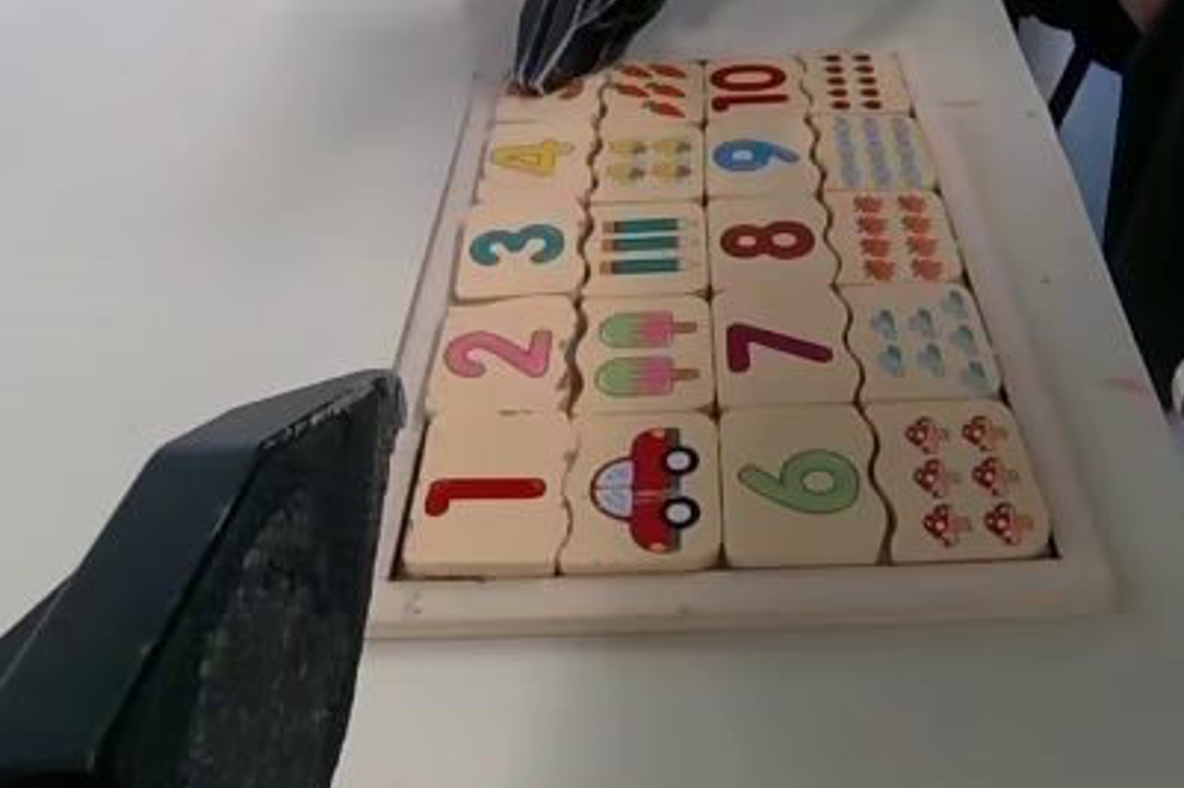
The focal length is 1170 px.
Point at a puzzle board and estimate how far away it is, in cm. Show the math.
Position in the image: (721, 370)
Opposite edges: (402, 354), (1022, 333)
Apparent span = sqrt((1022 - 402)^2 + (354 - 333)^2) = 620 px
Actual span ≈ 13.4 cm
Depth = focal length * actual span / apparent span = 1170 * 13.4 / 620 = 25.3 cm
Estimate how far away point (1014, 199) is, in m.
0.294
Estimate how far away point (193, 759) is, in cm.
6.2
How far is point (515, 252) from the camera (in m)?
0.277
